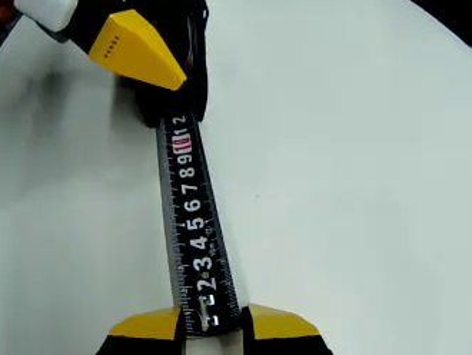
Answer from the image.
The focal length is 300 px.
camera to the tape measure distance pls
a. 4.6 inches b. 2.6 inches
a
Grasp planning: width of the tape measure?
a. 0.5 inches b. 3.3 inches c. 1.8 inches d. 0.9 inches
d
